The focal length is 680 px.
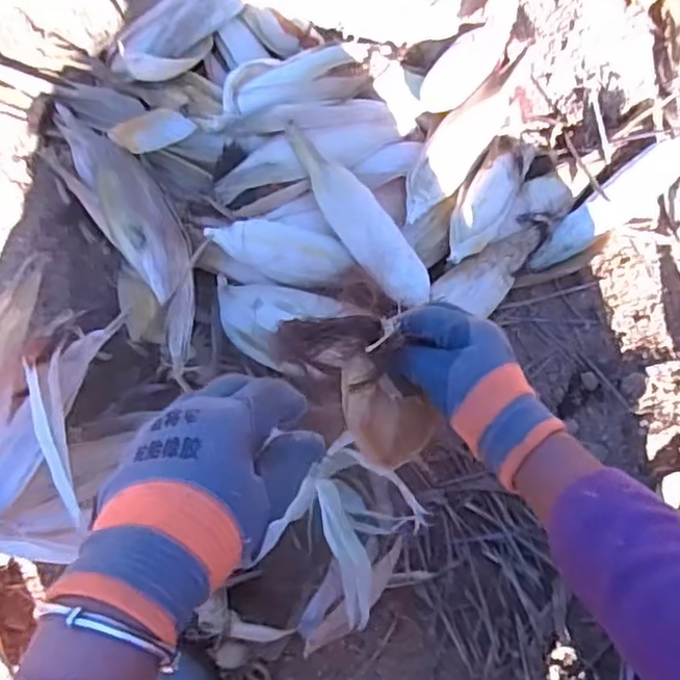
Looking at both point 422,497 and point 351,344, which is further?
point 422,497

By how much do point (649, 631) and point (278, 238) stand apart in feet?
1.613

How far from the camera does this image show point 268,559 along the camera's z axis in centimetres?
71.1

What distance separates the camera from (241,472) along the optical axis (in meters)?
0.314

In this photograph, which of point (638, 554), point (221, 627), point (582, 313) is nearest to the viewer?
point (638, 554)

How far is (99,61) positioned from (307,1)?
0.268 m

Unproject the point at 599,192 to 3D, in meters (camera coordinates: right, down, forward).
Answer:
(0.281, -0.159, 0.723)

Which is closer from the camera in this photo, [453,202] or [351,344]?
[351,344]

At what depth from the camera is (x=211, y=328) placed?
757 mm

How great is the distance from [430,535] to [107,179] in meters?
0.501

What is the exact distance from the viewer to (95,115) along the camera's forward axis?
0.791m

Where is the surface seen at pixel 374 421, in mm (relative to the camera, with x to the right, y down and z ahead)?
(27, 61, 518)

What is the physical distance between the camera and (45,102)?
30.65 inches

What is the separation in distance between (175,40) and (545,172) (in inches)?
18.21

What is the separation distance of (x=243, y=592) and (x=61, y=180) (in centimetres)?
48.9

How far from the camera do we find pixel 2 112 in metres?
0.790

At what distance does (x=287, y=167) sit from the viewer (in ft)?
2.441

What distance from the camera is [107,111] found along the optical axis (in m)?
0.794

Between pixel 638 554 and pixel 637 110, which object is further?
pixel 637 110

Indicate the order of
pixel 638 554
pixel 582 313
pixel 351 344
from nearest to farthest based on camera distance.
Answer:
1. pixel 638 554
2. pixel 351 344
3. pixel 582 313

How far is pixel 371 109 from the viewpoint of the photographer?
789 millimetres

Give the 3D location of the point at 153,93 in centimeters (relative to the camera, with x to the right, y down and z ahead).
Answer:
(-21.8, -28.9, 80.2)
